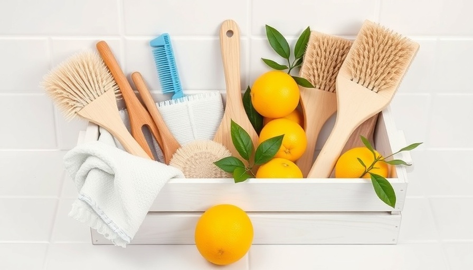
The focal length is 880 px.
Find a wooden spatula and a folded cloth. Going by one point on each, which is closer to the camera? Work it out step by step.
Wooden spatula: pixel (233, 88), depth: about 122.6 cm
Folded cloth: pixel (114, 187), depth: about 108.6 cm
Compare the depths: 108.6 < 122.6
Closer: folded cloth
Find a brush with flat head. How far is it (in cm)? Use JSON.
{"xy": [364, 86], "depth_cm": 118.4}
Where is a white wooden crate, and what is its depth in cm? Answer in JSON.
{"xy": [283, 203], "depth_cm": 111.4}
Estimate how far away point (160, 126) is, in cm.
122.0
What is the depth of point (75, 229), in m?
1.182
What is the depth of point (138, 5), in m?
1.197
